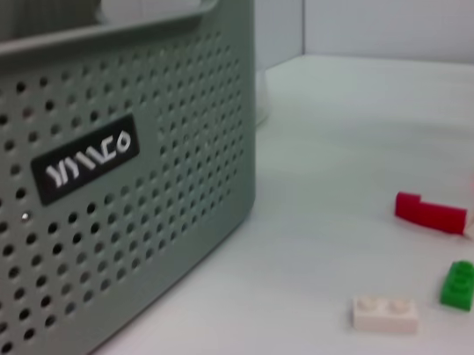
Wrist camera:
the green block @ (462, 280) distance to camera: 0.30 meters
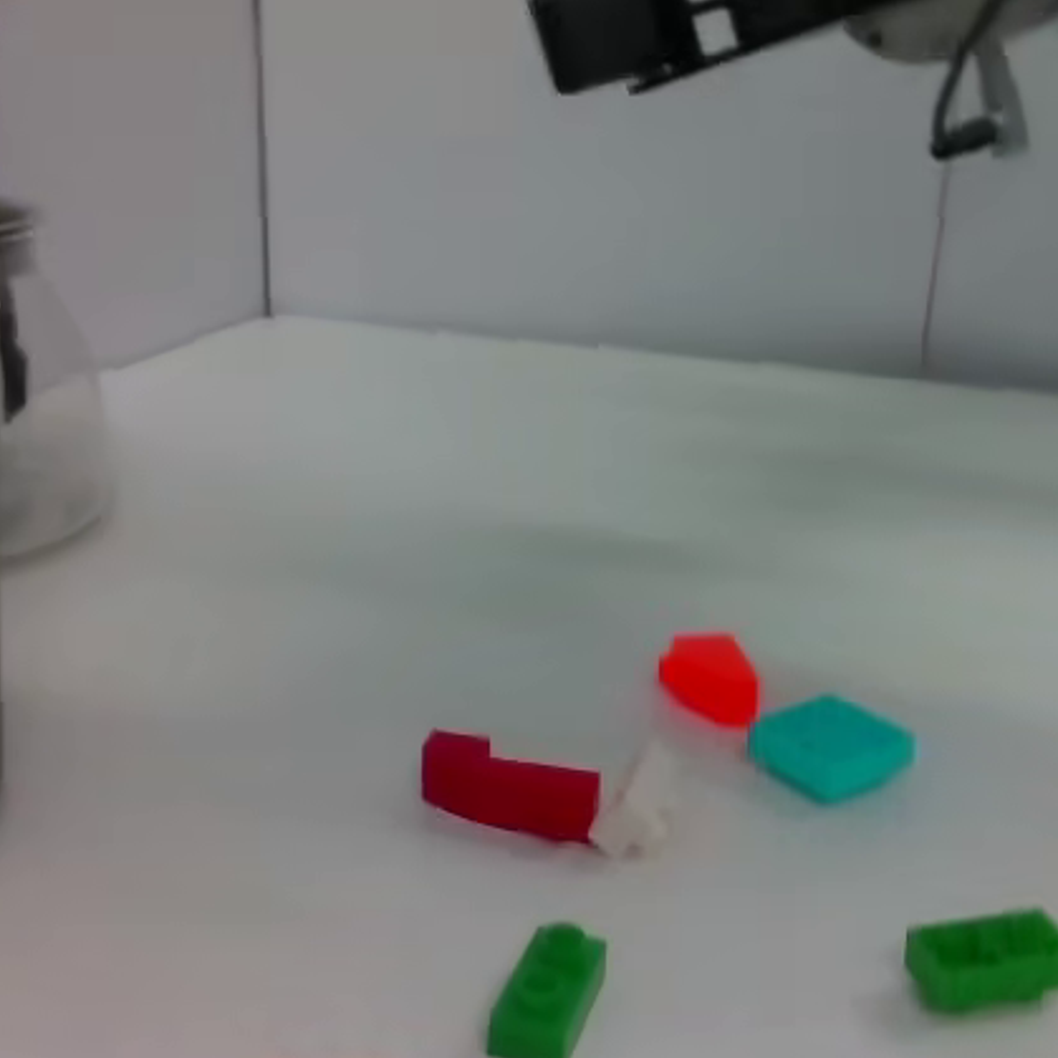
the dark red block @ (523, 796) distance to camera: 0.38 meters
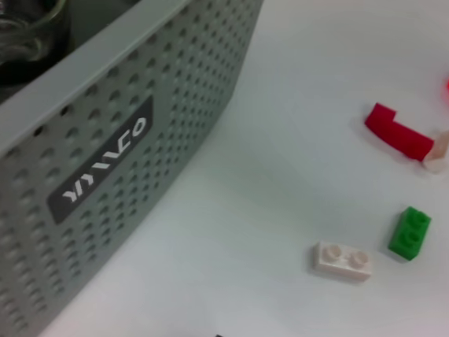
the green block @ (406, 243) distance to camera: 0.29 meters
